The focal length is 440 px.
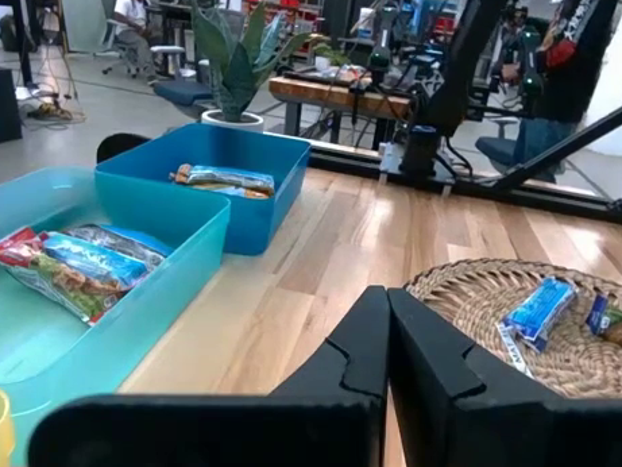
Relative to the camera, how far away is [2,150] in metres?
3.41

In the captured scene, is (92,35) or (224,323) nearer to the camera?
(224,323)

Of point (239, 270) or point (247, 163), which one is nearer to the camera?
point (239, 270)

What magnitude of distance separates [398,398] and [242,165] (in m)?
0.63

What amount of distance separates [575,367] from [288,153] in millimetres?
475

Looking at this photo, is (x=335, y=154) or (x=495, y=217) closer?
(x=495, y=217)

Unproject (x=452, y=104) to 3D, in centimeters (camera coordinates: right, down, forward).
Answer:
(21.7, -19.7, 65.0)

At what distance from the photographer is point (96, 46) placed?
4.75 m

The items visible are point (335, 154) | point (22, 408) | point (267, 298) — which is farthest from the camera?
point (335, 154)

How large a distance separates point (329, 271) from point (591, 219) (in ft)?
1.69

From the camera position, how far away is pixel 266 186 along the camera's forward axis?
1.901 ft

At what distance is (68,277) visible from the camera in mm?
358

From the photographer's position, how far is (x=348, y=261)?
0.48 metres

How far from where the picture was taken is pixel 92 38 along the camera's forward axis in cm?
470.9

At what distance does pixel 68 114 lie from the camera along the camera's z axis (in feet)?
13.72

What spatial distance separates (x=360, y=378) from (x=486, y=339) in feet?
1.13

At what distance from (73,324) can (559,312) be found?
16.17 inches

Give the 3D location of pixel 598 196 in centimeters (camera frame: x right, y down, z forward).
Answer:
(51.0, -6.6, 72.7)

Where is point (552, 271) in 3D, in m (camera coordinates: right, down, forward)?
(0.276, 0.044, 0.475)

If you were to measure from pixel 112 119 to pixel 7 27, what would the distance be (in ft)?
4.23

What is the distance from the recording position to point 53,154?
3.42 meters

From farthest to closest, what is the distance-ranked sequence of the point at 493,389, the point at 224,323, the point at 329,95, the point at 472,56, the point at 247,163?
the point at 329,95 → the point at 247,163 → the point at 472,56 → the point at 224,323 → the point at 493,389

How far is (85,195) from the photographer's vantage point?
464mm
